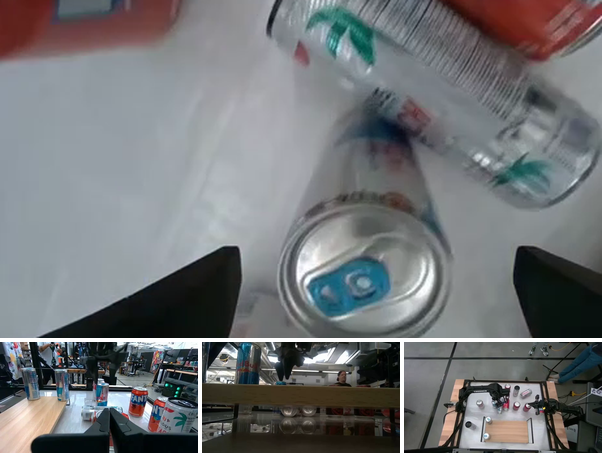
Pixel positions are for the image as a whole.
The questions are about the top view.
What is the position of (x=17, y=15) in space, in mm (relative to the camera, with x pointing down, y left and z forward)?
(-46, 84, 135)

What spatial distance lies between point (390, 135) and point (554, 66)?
0.104 m

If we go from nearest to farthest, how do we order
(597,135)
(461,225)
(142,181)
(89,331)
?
1. (89,331)
2. (597,135)
3. (461,225)
4. (142,181)

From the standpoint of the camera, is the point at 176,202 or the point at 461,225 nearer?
the point at 461,225

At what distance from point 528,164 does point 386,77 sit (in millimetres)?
77

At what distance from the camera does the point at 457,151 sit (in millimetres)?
196

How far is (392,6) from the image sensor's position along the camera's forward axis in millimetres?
169

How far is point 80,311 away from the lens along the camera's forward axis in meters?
0.327

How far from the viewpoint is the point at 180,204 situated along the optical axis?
28.3 centimetres

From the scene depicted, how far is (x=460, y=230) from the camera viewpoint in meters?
0.258

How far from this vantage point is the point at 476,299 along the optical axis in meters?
0.273

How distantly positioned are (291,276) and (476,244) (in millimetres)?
174

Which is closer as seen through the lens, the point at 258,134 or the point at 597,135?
the point at 597,135

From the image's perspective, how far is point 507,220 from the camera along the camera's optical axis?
0.250m

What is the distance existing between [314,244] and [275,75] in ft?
0.465

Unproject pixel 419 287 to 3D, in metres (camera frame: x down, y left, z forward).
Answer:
(0.037, -0.037, 0.127)

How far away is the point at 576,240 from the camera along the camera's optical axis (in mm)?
248
